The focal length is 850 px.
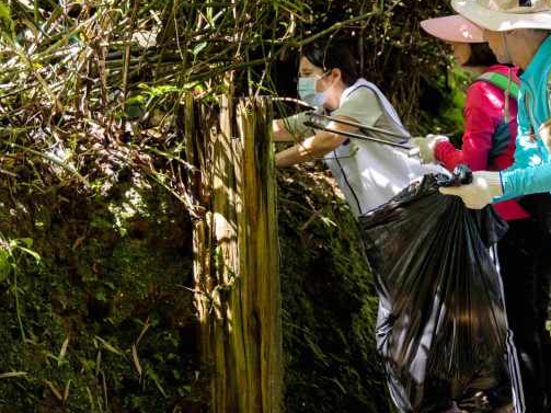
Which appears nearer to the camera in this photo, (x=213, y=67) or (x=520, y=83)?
(x=520, y=83)

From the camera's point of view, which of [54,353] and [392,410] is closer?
[54,353]

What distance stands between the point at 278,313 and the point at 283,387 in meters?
0.41

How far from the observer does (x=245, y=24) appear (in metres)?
3.43

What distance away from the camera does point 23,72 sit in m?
3.08

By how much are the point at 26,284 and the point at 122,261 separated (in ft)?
1.40

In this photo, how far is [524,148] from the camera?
3.05 m

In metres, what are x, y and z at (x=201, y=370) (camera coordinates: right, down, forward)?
(-0.28, 0.62, 3.28)

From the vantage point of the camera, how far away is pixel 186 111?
330 centimetres

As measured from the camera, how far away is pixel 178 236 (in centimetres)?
337

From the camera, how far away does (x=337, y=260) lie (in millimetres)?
4273

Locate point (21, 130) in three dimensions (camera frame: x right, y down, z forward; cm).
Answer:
(-87, -26, 300)

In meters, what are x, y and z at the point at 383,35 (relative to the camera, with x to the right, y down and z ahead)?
(0.60, -0.95, 4.72)

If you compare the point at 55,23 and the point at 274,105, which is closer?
the point at 55,23

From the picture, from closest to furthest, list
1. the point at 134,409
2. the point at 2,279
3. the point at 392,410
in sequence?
1. the point at 2,279
2. the point at 134,409
3. the point at 392,410

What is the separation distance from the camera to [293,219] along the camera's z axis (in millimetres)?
4149

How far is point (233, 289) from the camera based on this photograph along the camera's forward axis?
128 inches

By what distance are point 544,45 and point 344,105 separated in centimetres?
100

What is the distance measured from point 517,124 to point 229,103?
1.10m

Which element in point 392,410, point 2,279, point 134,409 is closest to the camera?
point 2,279

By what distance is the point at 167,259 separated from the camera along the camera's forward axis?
3354mm

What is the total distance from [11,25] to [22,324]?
3.31ft

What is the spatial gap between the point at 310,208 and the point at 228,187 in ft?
3.73
